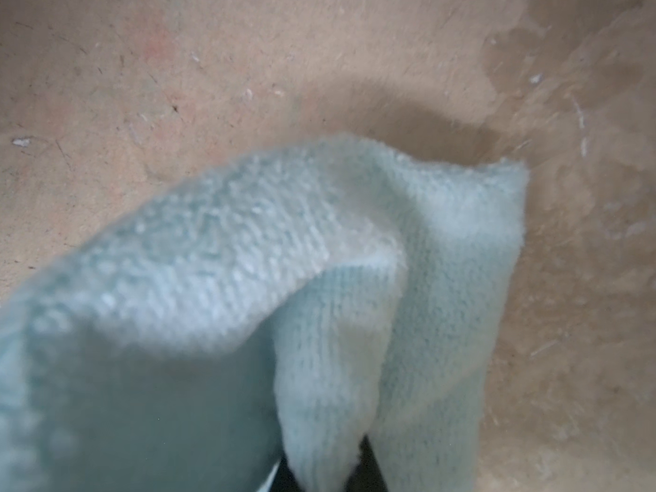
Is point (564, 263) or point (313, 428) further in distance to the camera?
point (564, 263)

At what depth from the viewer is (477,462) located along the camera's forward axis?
0.114 m

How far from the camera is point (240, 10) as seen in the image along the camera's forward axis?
0.357 feet

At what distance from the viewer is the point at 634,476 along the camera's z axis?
0.364 ft

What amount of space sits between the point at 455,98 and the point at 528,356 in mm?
86

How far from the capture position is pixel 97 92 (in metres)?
0.114

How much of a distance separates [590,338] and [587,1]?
102mm

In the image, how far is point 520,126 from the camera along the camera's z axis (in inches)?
4.17

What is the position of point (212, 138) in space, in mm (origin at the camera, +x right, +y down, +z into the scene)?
(-41, -35, 112)

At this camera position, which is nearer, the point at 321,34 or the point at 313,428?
the point at 313,428

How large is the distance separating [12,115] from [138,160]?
5.1 cm

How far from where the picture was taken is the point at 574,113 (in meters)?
0.105

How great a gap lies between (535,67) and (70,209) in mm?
170

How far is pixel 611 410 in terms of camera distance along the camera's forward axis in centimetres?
11.0

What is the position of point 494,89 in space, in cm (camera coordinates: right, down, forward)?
(5.5, -4.8, 10.6)

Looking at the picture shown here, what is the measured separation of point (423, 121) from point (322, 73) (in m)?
0.037

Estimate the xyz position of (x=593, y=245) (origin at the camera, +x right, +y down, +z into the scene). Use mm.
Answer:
(89, 0, 107)

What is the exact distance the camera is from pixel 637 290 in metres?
0.107

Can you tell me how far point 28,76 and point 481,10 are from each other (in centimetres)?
16.1

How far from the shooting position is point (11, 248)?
0.395 feet
